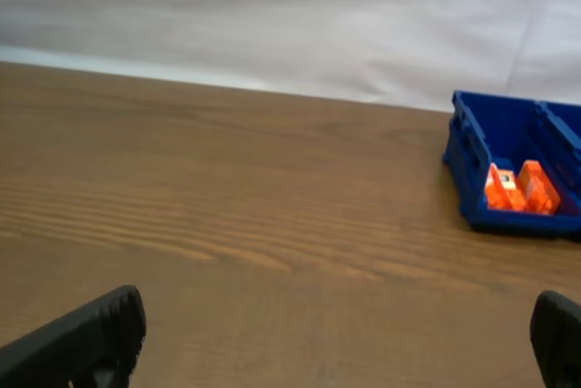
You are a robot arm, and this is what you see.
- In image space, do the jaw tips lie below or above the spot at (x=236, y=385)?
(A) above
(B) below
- A
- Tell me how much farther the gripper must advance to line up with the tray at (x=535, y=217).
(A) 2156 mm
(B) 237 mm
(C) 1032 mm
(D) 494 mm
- B
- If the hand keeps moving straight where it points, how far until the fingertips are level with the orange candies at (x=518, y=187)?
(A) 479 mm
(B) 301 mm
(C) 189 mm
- B
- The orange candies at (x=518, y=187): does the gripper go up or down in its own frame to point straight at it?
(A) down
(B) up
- A
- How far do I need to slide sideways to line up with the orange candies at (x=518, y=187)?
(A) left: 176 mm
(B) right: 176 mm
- B
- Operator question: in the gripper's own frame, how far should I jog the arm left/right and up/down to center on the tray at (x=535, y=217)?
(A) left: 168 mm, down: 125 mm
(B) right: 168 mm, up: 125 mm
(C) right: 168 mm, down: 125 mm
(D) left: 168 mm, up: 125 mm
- C
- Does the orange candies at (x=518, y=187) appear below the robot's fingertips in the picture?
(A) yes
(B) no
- B
